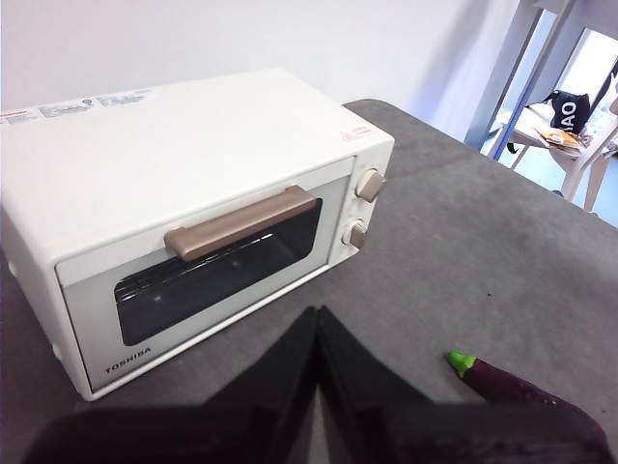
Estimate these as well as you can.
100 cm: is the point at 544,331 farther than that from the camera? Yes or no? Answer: No.
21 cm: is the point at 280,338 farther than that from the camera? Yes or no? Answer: No.
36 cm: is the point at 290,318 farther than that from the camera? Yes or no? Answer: Yes.
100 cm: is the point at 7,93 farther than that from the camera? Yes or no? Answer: No.
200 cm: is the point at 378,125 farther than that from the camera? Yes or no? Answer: No.
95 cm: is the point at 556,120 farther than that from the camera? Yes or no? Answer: Yes.
